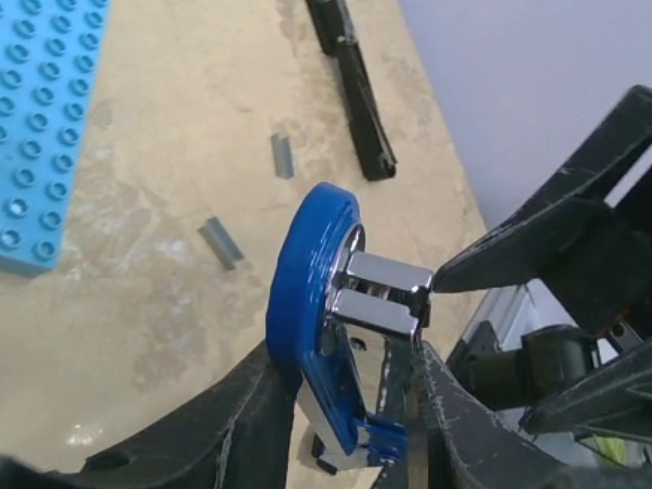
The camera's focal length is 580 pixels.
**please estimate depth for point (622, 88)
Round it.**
Its depth is about 28 in.

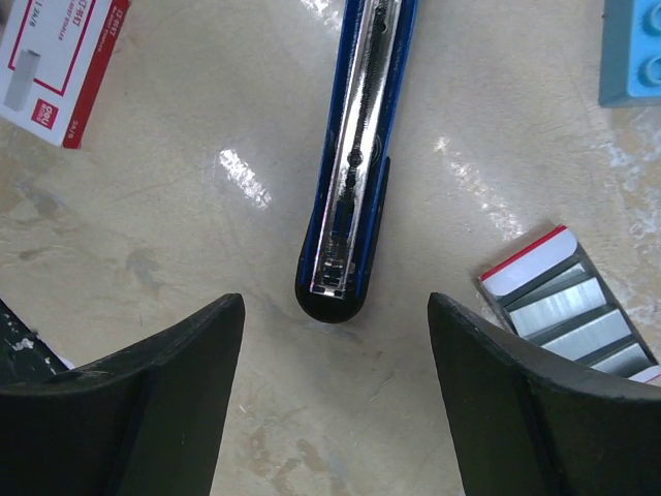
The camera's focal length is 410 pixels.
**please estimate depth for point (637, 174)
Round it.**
Its depth is about 6 in.

